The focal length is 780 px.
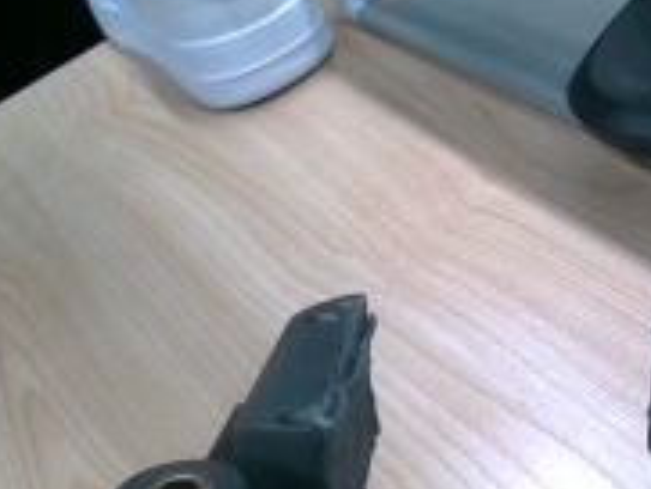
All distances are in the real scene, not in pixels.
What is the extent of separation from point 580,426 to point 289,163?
20.1 cm

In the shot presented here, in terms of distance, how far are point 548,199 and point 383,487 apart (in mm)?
131

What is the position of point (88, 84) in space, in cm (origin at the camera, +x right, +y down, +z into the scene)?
(-14.0, -9.5, 51.1)

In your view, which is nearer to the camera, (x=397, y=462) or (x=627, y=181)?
(x=397, y=462)

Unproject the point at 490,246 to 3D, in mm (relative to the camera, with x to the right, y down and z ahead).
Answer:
(63, 1, 291)

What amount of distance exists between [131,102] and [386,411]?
28.9 centimetres

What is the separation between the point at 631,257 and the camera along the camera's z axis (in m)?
0.262

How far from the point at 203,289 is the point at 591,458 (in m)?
0.179

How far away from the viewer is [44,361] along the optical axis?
338 mm

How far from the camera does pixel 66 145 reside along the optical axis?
0.465 metres

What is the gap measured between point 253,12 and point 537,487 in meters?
0.273

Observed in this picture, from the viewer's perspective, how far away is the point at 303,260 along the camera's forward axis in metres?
0.324

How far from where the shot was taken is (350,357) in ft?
0.294

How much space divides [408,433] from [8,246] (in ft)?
0.821

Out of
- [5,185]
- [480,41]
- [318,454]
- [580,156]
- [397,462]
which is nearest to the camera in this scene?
[318,454]

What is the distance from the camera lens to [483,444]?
0.232 metres

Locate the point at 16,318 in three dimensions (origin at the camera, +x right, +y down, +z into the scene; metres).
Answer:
(-0.133, 0.033, 0.366)

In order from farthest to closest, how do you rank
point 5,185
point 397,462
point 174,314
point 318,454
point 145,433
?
1. point 5,185
2. point 174,314
3. point 145,433
4. point 397,462
5. point 318,454

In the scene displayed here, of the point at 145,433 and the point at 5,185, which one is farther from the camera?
the point at 5,185

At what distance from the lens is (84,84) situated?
51.2 cm

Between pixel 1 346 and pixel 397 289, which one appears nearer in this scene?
pixel 397 289

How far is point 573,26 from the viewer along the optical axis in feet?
1.199

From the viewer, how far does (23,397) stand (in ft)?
1.072
